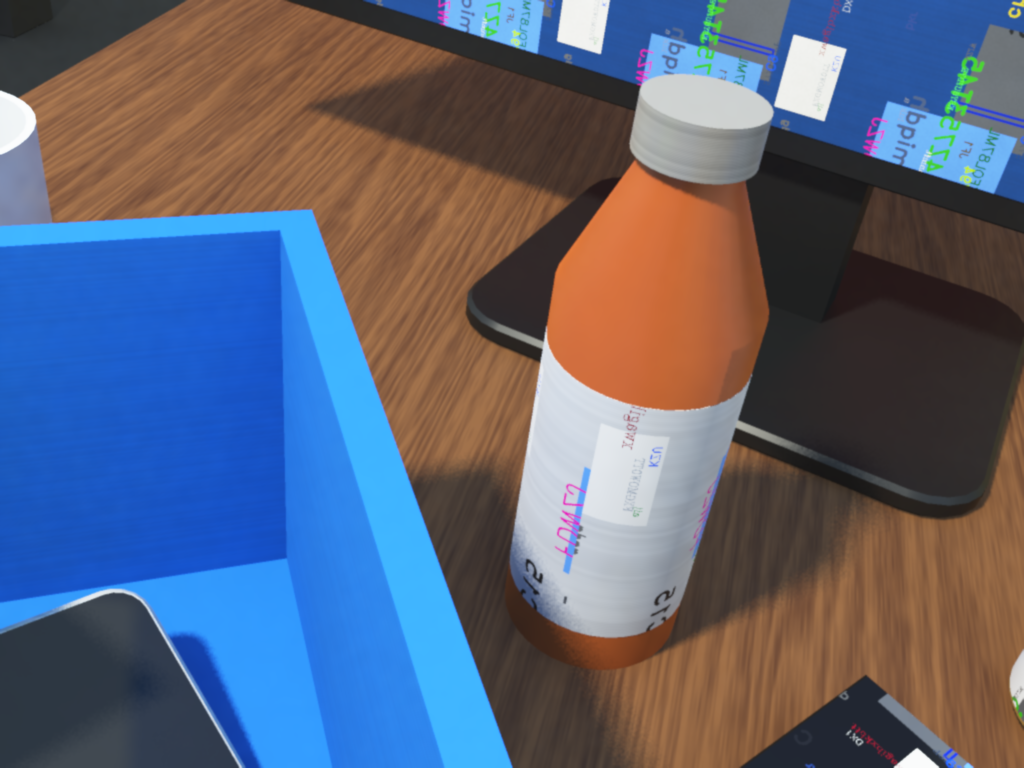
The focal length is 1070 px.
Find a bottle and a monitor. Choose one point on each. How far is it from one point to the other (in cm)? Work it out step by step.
Bottle: pixel (642, 381), depth ≈ 25.3 cm
Monitor: pixel (845, 122), depth ≈ 40.9 cm
Difference in the image plane ≈ 13.9 cm
Depth difference = 40.9 - 25.3 = 15.6 cm
Distance = √(difference in the image plane² + depth difference²) = √(13.9² + 15.6²) = 20.9 cm
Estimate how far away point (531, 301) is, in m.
0.455
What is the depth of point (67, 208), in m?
0.492
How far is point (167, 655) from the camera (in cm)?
27.4
